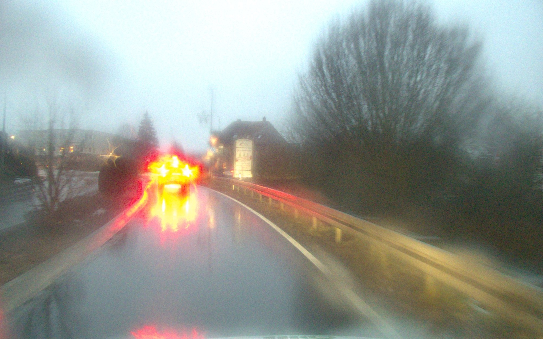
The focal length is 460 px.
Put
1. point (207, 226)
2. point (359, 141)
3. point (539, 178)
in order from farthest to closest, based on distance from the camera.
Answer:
1. point (207, 226)
2. point (539, 178)
3. point (359, 141)

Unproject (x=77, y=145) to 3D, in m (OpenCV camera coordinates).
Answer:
(-4.20, -0.44, 9.64)

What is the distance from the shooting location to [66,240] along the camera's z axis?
809cm

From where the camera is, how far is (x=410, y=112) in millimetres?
12747

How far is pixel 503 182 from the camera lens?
59.2ft

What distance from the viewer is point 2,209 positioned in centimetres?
2441

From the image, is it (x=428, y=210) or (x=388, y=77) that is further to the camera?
(x=428, y=210)

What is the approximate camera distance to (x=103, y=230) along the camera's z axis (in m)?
9.70

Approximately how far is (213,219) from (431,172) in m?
29.8

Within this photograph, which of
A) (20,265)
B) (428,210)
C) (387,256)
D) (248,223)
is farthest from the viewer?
(248,223)

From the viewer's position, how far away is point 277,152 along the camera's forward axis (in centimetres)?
2313

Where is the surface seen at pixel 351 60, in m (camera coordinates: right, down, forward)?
(2.25, -3.03, 13.69)

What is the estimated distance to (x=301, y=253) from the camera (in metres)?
8.46

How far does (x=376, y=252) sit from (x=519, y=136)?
1474 cm

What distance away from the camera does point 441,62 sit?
43.9ft

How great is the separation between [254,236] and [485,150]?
13653 millimetres

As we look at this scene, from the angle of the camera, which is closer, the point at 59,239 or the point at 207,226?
the point at 59,239

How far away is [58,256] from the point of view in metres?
6.90

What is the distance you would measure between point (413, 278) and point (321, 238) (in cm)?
386

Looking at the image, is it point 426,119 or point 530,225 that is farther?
point 530,225

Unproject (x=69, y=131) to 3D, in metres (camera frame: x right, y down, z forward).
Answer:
(-4.37, -0.70, 9.66)

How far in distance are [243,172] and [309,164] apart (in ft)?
10.9

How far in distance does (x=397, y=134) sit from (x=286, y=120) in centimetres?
1569
